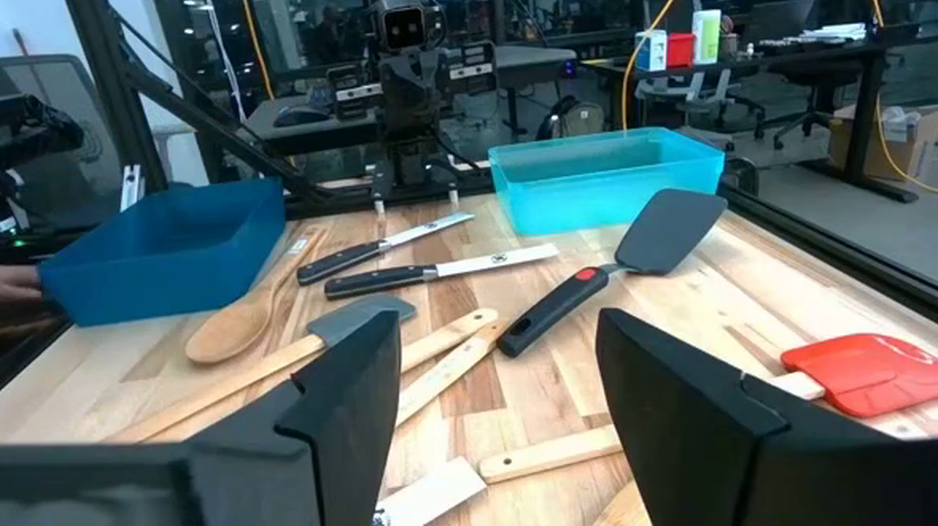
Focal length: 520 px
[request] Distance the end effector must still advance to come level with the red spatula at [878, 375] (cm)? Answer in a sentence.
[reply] Along where the gripper points, the separation between its tips and the red spatula at [878, 375] is 17.0 centimetres.
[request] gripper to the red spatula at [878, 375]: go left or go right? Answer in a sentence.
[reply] The side of the gripper that the red spatula at [878, 375] is on is the right.
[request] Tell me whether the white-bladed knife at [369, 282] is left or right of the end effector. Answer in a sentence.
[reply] Relative to the end effector, the white-bladed knife at [369, 282] falls on the left.
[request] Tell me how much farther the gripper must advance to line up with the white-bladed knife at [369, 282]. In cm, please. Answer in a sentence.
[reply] Along the tool axis, the white-bladed knife at [369, 282] sits beyond the tool tip by 37.3 centimetres.
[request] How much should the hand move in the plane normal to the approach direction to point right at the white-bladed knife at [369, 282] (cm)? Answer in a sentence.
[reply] The in-plane displacement from the gripper axis to the white-bladed knife at [369, 282] amounts to 10.1 centimetres left and 16.6 centimetres down.
